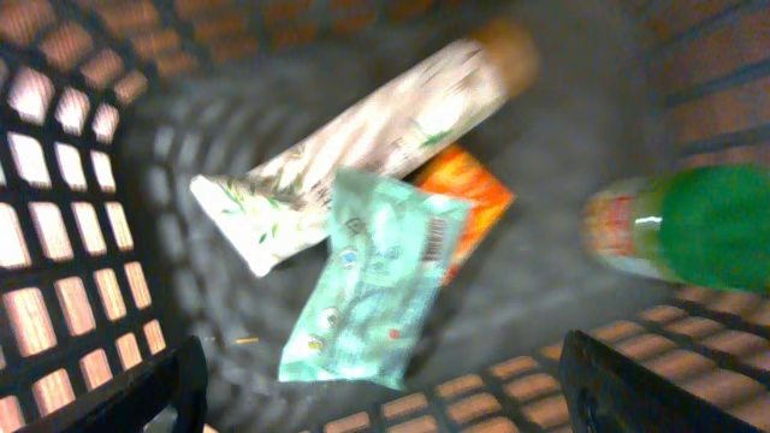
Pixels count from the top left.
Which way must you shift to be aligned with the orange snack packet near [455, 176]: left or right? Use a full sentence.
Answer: From the hand's current position, the orange snack packet near [455, 176] is to the right.
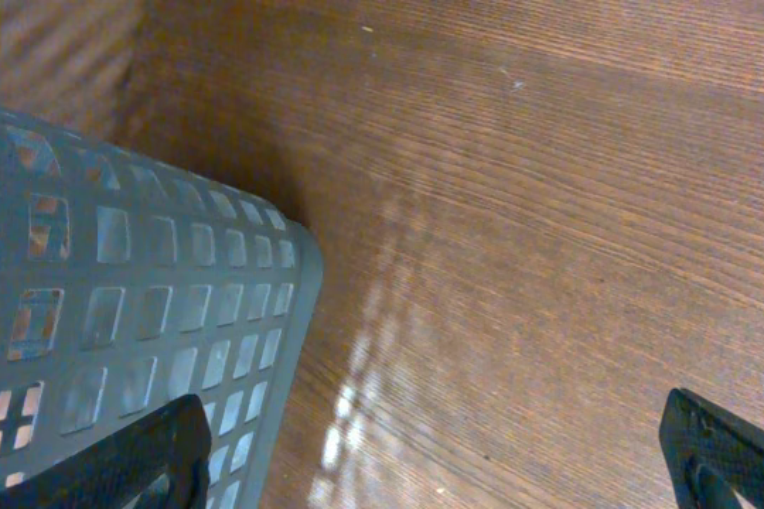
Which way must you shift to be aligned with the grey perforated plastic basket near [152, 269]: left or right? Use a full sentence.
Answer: From the hand's current position, the grey perforated plastic basket near [152, 269] is to the left.
